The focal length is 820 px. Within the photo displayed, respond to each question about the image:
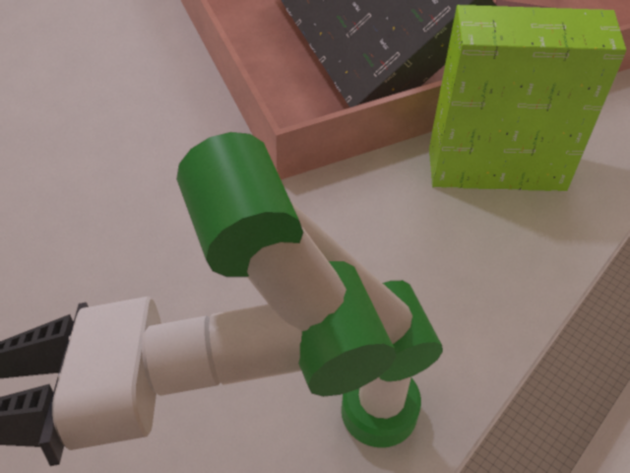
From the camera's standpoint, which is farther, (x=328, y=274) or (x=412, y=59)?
(x=412, y=59)

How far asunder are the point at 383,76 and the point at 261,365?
53.9cm

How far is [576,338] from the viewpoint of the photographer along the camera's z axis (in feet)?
5.847

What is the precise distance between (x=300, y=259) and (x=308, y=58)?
25.67 inches

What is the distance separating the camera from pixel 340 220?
2.973ft

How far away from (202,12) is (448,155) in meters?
0.366

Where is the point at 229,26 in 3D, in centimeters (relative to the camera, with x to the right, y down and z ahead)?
(-11.3, -27.9, 109.1)

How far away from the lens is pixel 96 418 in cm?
44.1

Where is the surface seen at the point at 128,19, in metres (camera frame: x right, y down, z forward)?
(-0.249, -0.290, 1.100)

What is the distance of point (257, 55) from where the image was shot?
1058 millimetres

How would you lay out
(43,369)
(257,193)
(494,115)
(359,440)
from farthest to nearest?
(494,115)
(359,440)
(43,369)
(257,193)

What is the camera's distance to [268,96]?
1015 mm

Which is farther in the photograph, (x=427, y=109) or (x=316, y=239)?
(x=427, y=109)

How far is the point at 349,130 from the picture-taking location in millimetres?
922

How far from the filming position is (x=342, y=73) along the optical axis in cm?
96.8

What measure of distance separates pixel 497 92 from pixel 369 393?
12.90 inches

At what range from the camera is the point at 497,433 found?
5.411 feet

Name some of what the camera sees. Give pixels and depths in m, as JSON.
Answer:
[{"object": "box", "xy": [522, 96], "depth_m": 0.819}]
